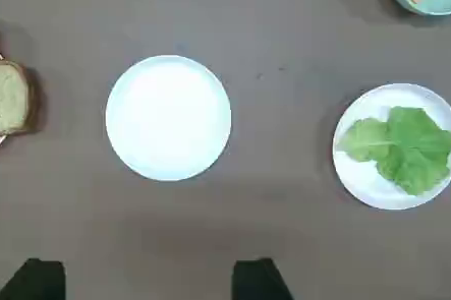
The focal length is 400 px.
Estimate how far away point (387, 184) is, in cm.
58.9
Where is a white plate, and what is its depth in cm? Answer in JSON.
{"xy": [361, 179], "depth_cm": 58.9}
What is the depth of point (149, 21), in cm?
58.7
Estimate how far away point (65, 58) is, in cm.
59.9
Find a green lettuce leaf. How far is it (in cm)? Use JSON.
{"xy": [409, 147], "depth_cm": 57.0}
